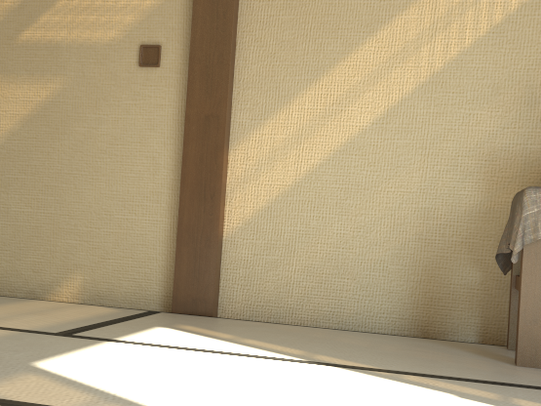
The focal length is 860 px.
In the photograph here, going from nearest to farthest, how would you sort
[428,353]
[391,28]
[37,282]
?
[428,353] < [391,28] < [37,282]

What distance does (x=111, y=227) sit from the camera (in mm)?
3911

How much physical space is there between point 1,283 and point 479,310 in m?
2.16

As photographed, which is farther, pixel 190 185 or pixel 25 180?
pixel 25 180

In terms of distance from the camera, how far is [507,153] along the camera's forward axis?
141 inches

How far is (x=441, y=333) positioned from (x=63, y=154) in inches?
73.3

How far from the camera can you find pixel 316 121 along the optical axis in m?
3.74

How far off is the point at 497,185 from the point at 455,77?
48 centimetres

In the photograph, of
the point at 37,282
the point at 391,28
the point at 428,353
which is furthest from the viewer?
the point at 37,282

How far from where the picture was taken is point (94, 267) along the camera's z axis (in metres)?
3.92

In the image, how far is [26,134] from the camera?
402 cm

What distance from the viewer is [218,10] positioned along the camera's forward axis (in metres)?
3.77

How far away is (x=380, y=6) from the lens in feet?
12.2

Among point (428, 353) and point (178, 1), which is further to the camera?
point (178, 1)

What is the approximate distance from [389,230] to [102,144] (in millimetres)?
1353

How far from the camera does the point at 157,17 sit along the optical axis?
3911 mm

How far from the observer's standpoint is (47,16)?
4021mm

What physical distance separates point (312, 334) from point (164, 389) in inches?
55.2

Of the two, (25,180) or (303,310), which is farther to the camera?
(25,180)

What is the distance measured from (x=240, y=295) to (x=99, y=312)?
0.62 metres

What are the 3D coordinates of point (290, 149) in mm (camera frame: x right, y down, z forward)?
(87, -230, 3756)

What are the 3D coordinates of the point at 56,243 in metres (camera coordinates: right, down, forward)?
(-1.00, 0.19, 3.97)

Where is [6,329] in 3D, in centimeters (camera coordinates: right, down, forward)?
(-88, 42, 282)
